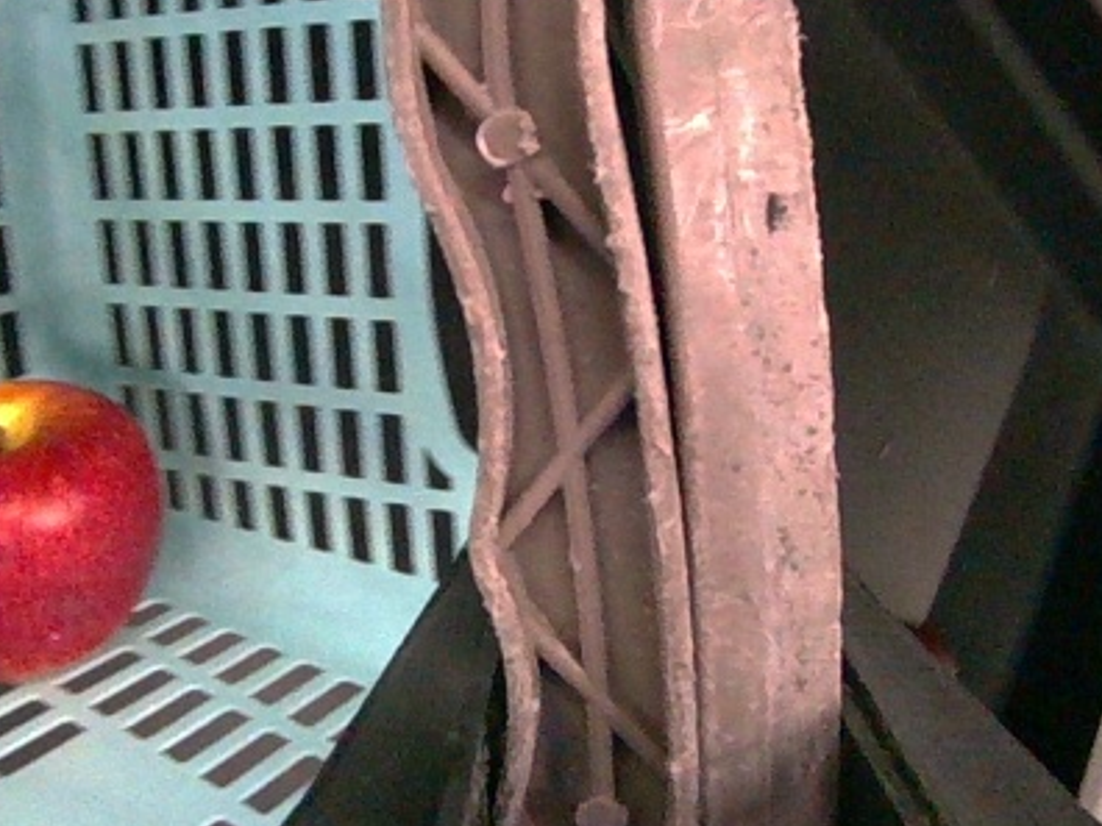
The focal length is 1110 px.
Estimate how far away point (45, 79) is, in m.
0.331
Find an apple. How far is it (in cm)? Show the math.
Position in the image: (1, 510)
Endpoints: (4, 385), (4, 679)
Size in pixels = 679 − 385 = 294 px
Physical size ≈ 8.2 cm
Distance from the camera = focal length × physical size / size in pixels = 1110 × 8.2 / 294 = 31.0 cm
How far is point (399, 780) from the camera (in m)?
0.066
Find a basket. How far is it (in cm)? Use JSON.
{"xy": [15, 48], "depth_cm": 32.4}
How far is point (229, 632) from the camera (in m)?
0.307
